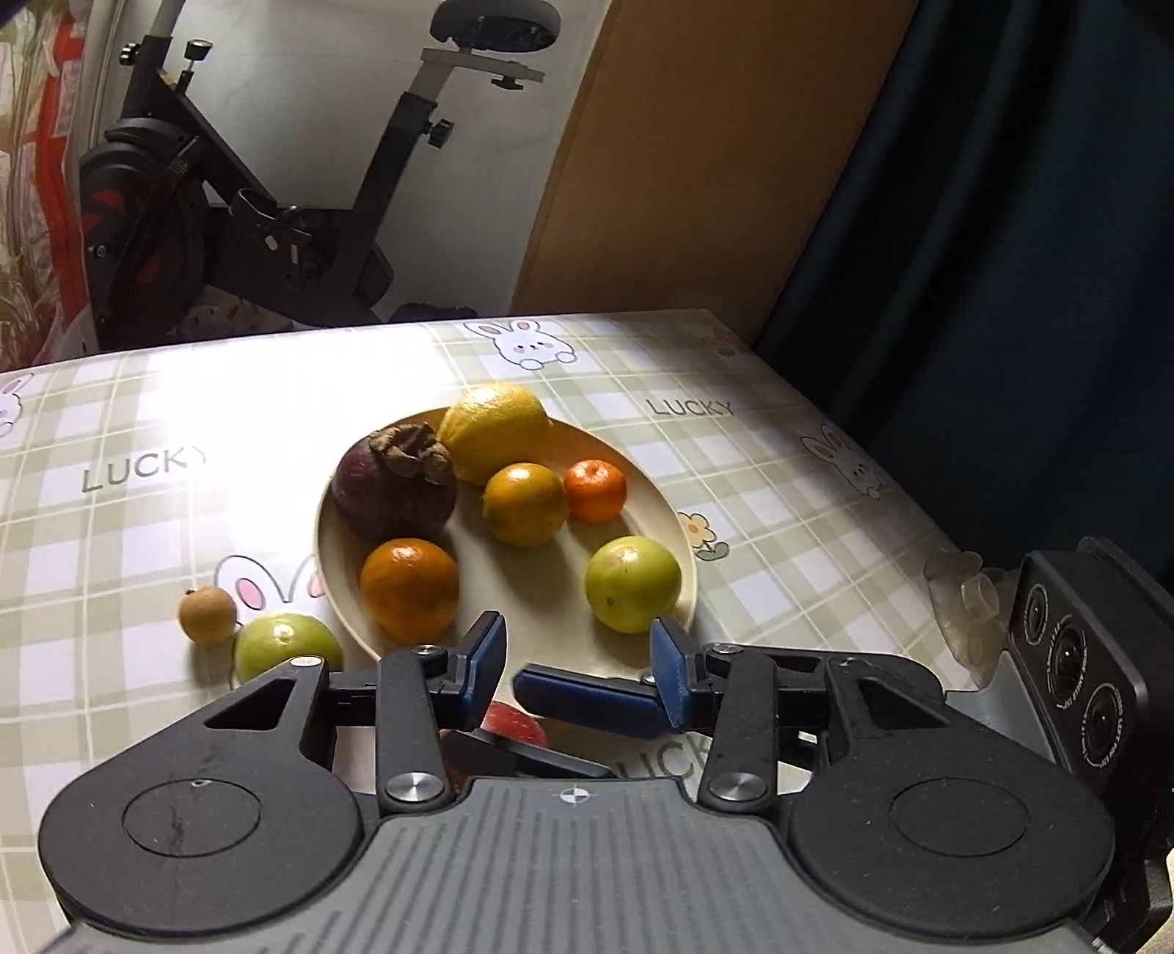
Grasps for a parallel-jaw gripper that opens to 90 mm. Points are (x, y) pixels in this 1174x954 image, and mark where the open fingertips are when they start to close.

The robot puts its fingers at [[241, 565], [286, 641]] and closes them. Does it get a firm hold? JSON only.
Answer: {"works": false, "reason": "misses"}

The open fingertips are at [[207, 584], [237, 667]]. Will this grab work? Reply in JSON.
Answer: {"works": true}

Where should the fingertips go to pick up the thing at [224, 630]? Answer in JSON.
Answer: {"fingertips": [[158, 635], [269, 618]]}

